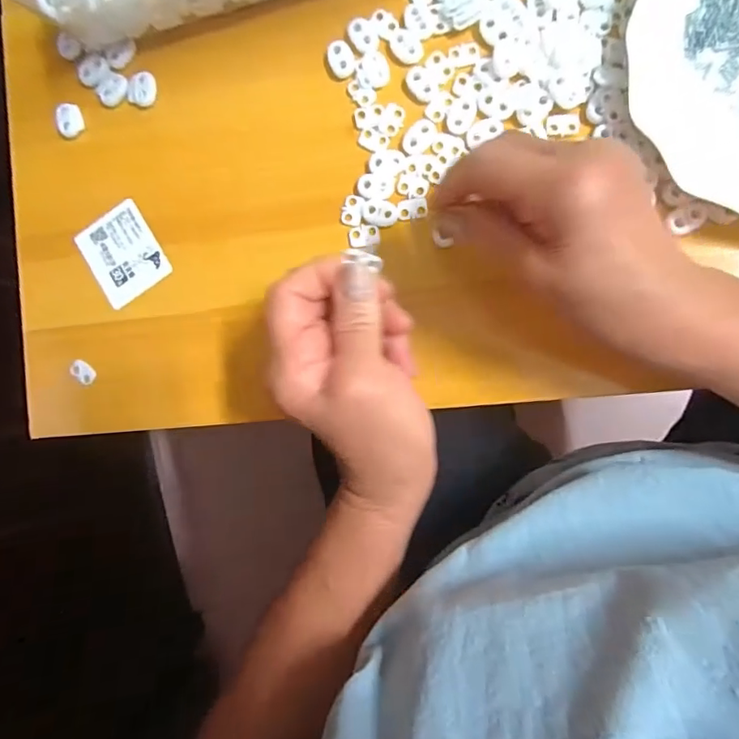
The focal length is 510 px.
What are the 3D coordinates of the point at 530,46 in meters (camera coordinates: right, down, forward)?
(0.094, -0.189, 0.300)

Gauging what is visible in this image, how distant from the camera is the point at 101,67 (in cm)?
34.4

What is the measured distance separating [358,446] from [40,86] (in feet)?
1.118

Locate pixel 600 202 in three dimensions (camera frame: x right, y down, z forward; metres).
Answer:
(0.089, -0.065, 0.199)

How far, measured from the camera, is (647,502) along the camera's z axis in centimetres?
25.4

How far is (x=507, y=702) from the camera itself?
0.627 ft

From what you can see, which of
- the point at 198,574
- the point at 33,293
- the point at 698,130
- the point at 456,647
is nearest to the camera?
the point at 456,647

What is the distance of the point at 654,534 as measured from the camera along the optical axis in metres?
0.249

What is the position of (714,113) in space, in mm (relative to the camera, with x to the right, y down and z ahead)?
(193, -143, 287)

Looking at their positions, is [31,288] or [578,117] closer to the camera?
[578,117]

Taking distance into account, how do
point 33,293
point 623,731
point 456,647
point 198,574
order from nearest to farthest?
point 623,731
point 456,647
point 33,293
point 198,574

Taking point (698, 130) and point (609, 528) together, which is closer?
point (609, 528)

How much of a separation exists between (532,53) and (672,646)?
12.03 inches

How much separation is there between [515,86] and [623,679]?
30.4 centimetres

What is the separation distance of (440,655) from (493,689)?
25 millimetres

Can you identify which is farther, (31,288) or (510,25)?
(31,288)

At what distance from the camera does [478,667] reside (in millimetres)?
204

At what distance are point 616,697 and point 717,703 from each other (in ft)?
0.103

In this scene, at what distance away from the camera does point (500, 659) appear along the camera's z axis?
0.668 ft

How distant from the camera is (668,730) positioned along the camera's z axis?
0.166 meters

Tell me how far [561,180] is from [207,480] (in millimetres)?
795

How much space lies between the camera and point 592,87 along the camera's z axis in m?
0.296

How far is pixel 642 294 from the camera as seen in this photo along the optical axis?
0.690 ft
